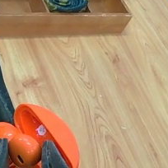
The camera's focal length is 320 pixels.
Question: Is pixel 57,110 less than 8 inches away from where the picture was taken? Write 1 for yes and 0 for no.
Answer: 0

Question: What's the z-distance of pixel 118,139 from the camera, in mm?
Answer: approx. 496 millimetres

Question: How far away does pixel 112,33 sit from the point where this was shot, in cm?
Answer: approx. 64.6 centimetres

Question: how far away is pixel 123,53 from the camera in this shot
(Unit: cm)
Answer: approx. 62.6 centimetres

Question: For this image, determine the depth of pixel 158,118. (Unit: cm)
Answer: approx. 55.8 centimetres

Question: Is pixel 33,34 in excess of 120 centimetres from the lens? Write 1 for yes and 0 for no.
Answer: 0

